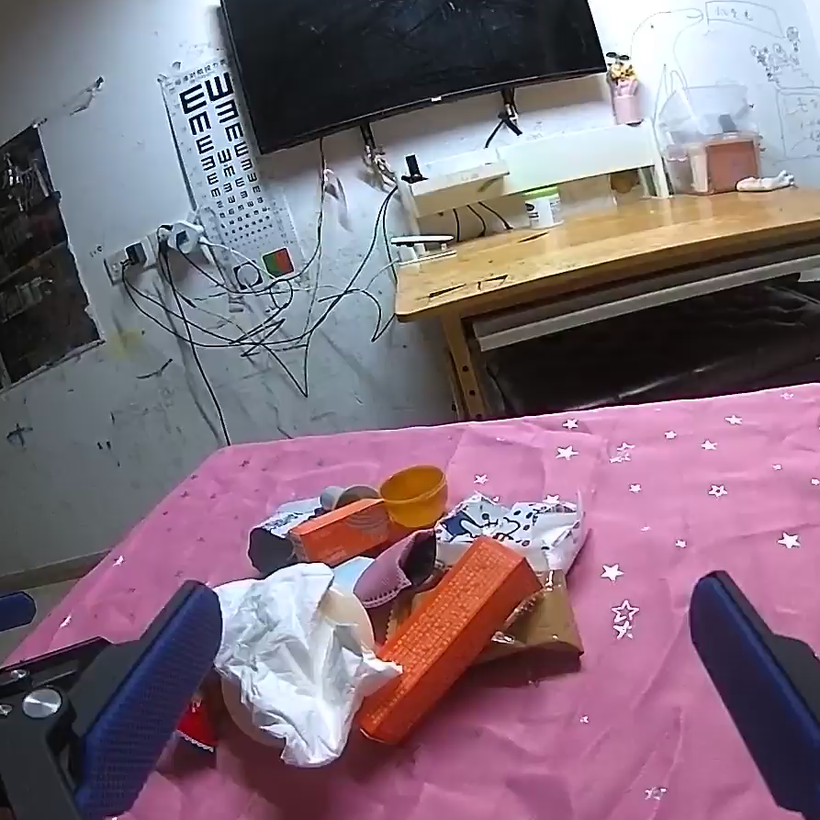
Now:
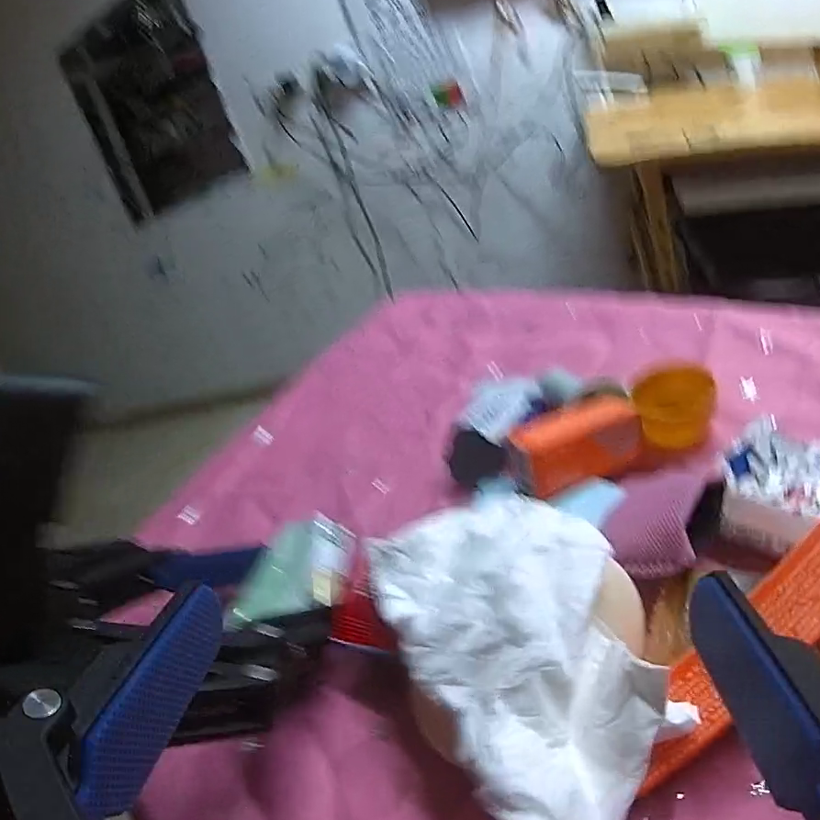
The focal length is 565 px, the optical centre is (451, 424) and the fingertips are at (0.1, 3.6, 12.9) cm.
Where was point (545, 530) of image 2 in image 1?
[294, 570]
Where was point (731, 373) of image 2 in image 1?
[470, 469]
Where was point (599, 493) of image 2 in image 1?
[358, 563]
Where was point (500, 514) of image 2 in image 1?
[275, 574]
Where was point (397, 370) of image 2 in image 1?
[219, 503]
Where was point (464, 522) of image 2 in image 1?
[251, 583]
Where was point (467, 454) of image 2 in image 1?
[260, 545]
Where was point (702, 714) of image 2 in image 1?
[405, 669]
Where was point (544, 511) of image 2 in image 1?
[302, 565]
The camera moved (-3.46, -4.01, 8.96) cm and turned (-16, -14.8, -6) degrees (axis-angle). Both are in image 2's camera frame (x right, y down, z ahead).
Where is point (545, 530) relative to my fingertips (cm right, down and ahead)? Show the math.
Match in image 1: (294, 570)
Lens distortion: small
Corrected for the turn = (294, 570) rotated by (16, 14.8, 6) degrees = (441, 398)
Disparity in y = 398 - 530 = -132 px
Pixels from centre = 398 - 424 = -26 px
Depth = (focal length * move down - pixels from centre * move ahead) / disparity = (565 * (-4.01) - (-26) * 8.96) / (-132) = (-2265.65 - (-232.96)) / (-132) = -2032.69 / (-132) = 15.4 cm
Right of the camera = (x - centre x) * depth / focal length = (545 - 451) * 15.4 / 565 = 2.6 cm
Down from the camera = (y - centre y) * depth / focal length = (530 - 424) * 15.4 / 565 = 2.9 cm
From the fingertips = (right, down, depth) - fingertips = (2.6, 2.9, 15.4) - (0.1, 3.6, 12.9) = (2.5, -0.7, 2.5) cm
Is that point where the fingertips would close? no
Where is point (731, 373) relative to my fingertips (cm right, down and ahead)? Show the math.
Match in image 1: (470, 469)
Lens distortion: too large to triangulate
Estimated depth ≈ 26.4 cm
Right of the camera ≈ 14.4 cm
Down from the camera ≈ -2.7 cm
From the fingertips = (right, down, depth) - fingertips = (14.4, -2.7, 26.4) - (0.1, 3.6, 12.9) = (14.3, -6.3, 13.5) cm
Is that point where the fingertips would close? no
